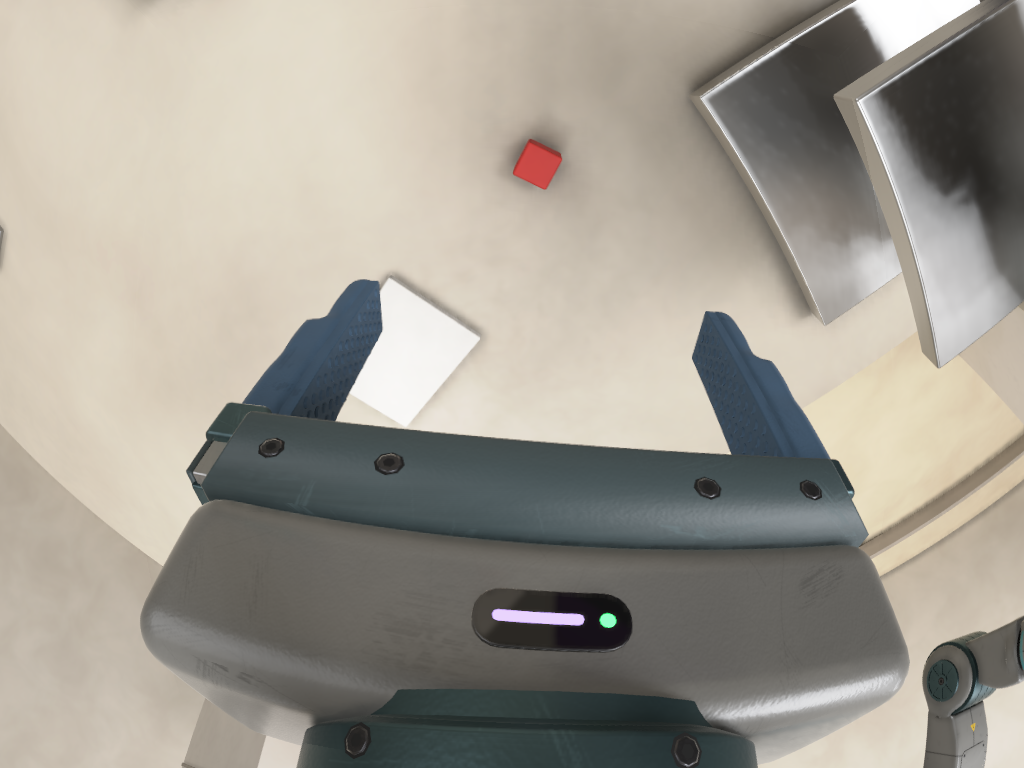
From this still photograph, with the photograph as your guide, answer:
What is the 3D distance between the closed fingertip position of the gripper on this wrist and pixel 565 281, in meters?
0.257

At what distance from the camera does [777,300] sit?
1.318ft

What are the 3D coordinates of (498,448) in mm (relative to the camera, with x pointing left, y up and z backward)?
(2, -10, -77)

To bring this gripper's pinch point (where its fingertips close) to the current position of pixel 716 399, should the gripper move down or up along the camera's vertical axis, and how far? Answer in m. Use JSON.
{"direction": "down", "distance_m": 0.027}

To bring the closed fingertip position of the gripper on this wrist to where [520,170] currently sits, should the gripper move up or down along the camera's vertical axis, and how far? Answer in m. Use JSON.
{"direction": "up", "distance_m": 0.133}

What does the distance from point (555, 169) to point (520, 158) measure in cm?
2.7

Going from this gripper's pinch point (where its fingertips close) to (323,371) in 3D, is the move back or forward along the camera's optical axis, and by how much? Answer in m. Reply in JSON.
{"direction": "back", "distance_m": 0.046}

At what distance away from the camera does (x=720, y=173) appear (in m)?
0.341

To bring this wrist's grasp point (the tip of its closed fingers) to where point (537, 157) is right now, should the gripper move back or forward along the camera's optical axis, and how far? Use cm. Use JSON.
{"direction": "forward", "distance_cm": 16.0}

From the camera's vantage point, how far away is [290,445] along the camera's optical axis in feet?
0.241

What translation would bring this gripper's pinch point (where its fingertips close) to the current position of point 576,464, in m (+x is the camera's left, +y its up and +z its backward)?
(0.000, -0.035, 0.087)

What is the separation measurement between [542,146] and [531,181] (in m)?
0.029

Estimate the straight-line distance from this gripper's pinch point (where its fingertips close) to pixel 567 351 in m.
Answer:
0.290

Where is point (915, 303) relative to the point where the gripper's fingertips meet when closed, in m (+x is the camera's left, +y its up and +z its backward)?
(-0.211, 0.022, -0.035)

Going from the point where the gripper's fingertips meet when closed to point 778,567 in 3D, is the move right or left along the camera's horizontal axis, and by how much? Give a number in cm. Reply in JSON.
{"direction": "right", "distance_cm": 2.8}

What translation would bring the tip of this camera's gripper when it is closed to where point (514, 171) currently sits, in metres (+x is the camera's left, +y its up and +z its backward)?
(0.008, 0.133, -0.167)

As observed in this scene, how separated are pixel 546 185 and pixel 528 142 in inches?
1.37

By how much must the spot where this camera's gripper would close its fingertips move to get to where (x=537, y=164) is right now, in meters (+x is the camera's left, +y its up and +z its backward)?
(-0.008, 0.136, -0.163)

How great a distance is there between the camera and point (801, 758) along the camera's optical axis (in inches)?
66.88

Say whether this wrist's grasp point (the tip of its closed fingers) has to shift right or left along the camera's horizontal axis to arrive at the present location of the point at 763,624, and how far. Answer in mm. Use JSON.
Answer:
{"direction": "right", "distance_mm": 22}
